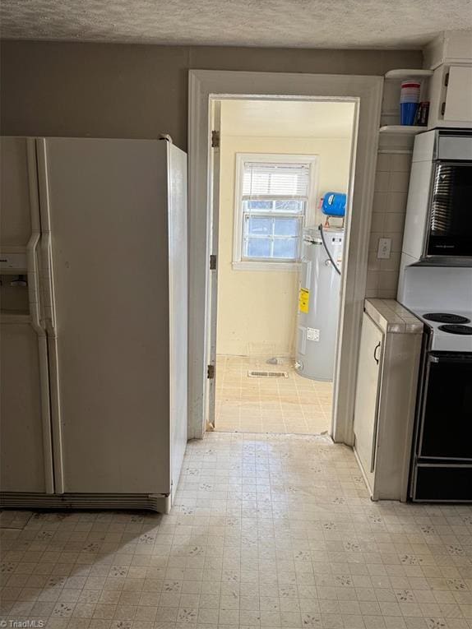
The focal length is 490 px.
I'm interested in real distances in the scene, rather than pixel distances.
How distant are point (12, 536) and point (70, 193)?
1487mm

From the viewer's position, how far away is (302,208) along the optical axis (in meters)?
4.71

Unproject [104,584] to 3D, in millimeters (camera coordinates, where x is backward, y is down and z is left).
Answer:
(-1891, 1034, 506)

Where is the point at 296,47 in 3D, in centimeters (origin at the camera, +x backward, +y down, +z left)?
(-252, -137, -31)

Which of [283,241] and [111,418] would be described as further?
[283,241]

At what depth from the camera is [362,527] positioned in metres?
2.26

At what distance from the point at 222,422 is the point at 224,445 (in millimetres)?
361

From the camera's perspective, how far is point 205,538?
2159mm

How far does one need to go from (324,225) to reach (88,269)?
8.97 feet

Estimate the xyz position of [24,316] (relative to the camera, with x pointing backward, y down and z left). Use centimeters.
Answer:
(-208, 1, 89)

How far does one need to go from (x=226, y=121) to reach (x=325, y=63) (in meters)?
1.33

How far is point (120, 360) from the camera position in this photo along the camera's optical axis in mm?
2147

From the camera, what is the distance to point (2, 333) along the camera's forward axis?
2.10 m

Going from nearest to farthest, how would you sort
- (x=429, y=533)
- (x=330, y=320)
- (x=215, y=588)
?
(x=215, y=588) < (x=429, y=533) < (x=330, y=320)

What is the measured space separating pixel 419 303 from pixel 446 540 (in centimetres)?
119

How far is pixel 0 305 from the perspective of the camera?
2113 millimetres

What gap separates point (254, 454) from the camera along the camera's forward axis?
2880 millimetres

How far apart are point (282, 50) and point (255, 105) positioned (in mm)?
593

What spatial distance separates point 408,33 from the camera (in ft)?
7.37

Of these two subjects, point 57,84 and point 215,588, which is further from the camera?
point 57,84

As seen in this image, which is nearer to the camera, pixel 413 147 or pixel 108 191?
pixel 108 191

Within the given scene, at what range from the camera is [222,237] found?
4730mm

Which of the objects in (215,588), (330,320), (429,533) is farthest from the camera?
(330,320)
